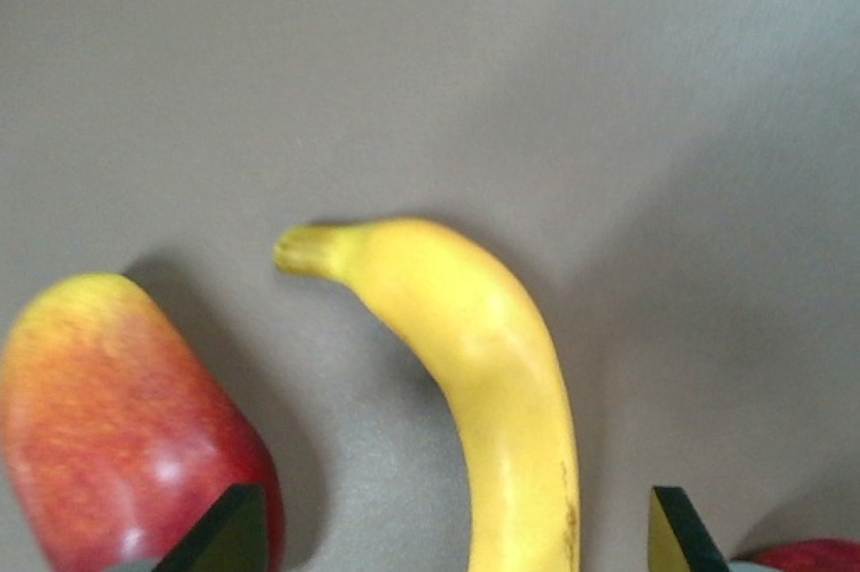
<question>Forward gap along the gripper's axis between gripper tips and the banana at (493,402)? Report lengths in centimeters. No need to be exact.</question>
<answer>2 centimeters in the pointing direction.</answer>
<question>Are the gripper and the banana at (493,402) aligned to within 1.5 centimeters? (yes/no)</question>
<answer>no</answer>
